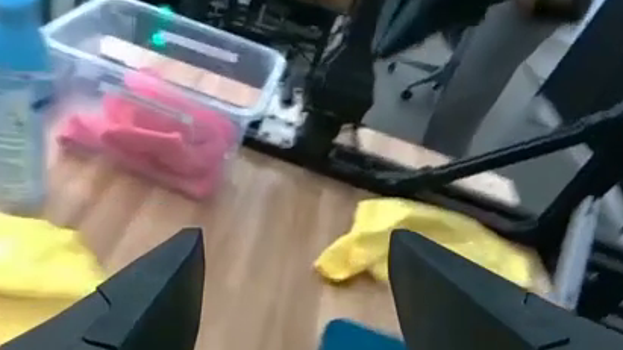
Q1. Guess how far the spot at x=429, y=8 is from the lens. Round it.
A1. 13 inches

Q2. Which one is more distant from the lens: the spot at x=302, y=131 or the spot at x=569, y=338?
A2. The spot at x=302, y=131

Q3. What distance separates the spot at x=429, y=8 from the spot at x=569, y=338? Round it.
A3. 12 inches

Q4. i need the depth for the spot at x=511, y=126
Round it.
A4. 134 inches

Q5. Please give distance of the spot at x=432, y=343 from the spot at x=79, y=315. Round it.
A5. 2 inches

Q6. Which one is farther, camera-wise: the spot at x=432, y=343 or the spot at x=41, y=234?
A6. The spot at x=41, y=234

